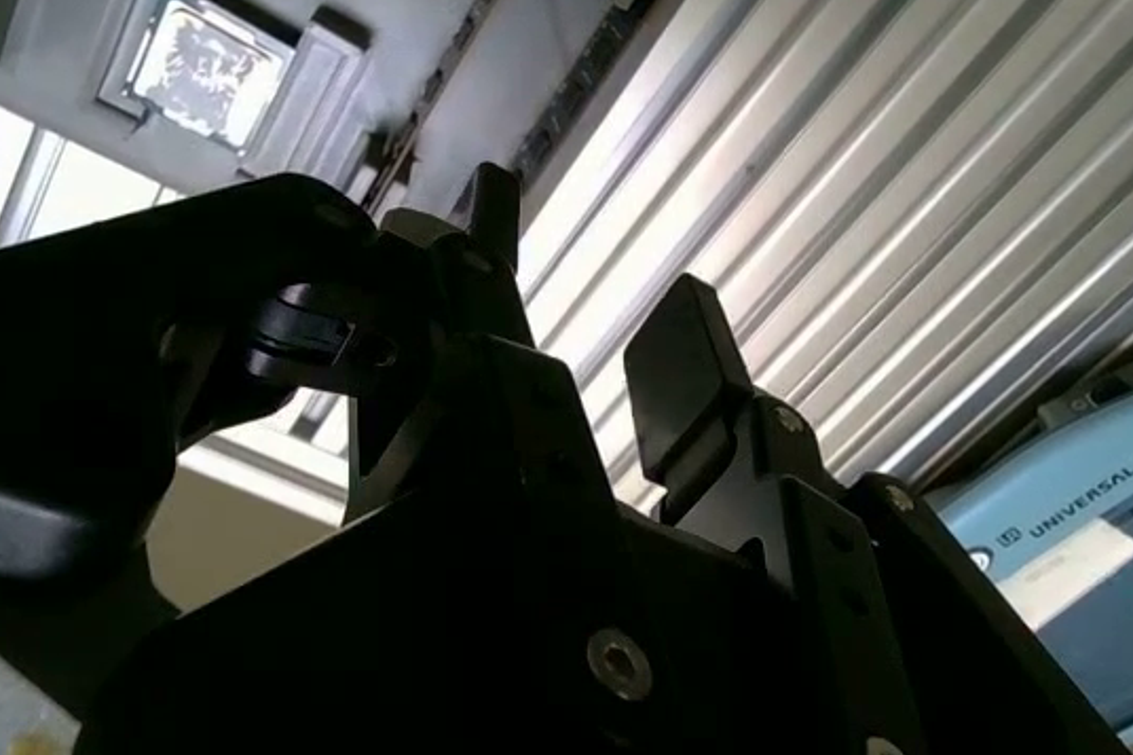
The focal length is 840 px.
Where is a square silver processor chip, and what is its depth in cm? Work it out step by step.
Location: (206, 70)
Edge pixels: (178, 125), (233, 16)
Size in the image = √((233 − 178)² + (125 − 16)²) = 122 px
Actual size ≈ 3.5 cm
Distance = focal length × actual size ÷ size in the image = 840 × 3.5 ÷ 122 = 24.1 cm
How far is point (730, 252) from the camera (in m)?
0.296
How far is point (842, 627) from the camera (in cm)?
7.7
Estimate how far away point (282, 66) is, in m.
0.234
